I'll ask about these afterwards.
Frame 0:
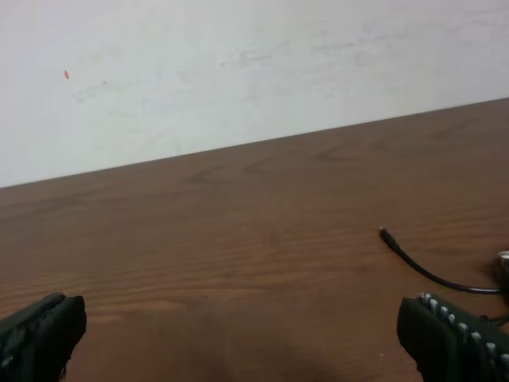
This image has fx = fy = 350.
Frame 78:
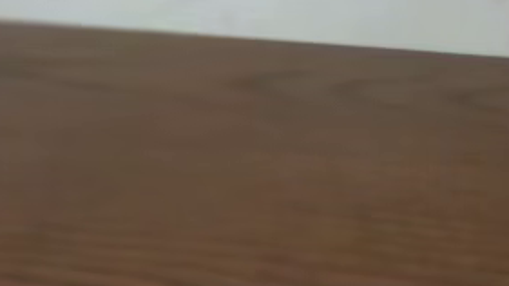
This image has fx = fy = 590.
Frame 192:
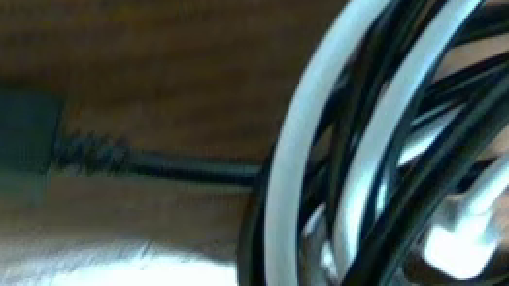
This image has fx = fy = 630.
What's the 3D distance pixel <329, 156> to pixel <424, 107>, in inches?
0.6 inches.
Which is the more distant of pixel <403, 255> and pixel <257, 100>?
Pixel <257, 100>.
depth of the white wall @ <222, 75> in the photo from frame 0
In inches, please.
22.2 inches.
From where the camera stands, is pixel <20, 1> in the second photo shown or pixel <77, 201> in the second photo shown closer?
Pixel <77, 201> in the second photo shown.
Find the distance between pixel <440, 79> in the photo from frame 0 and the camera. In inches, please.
24.5 inches.
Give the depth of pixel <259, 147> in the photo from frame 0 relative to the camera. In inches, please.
24.1 inches.
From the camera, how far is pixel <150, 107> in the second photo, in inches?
19.7 inches.
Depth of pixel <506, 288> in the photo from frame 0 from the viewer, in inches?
11.5 inches.
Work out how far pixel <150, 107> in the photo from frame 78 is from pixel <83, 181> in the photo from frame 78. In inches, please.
4.1 inches.
